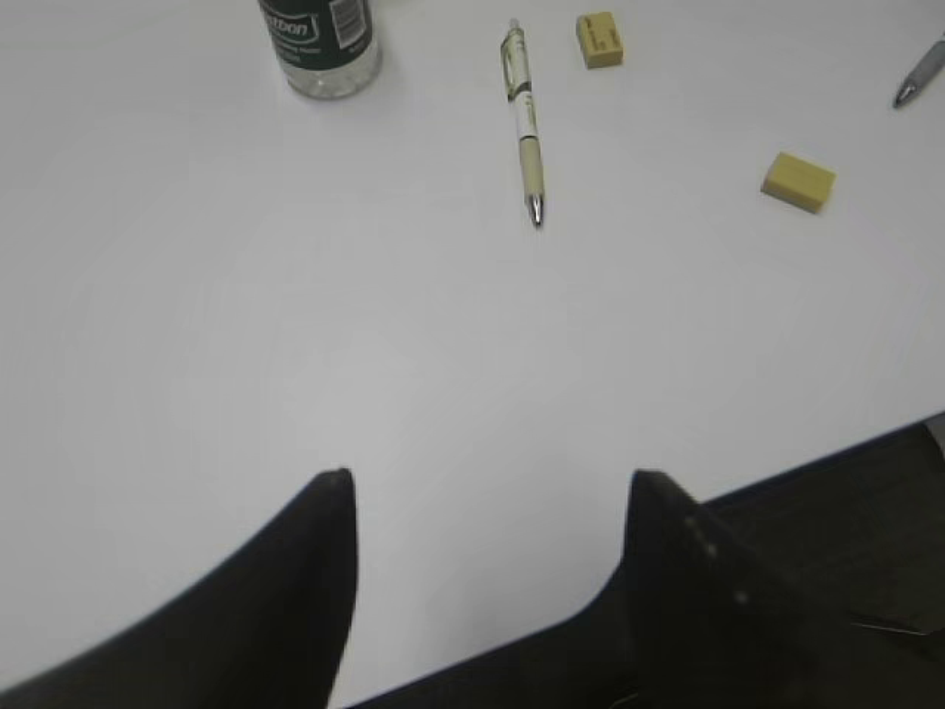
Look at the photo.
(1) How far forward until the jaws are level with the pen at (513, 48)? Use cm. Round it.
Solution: Something like 36 centimeters.
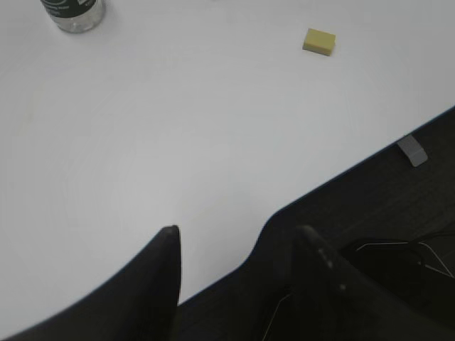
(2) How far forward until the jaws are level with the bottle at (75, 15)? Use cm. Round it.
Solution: Something like 30 centimeters.
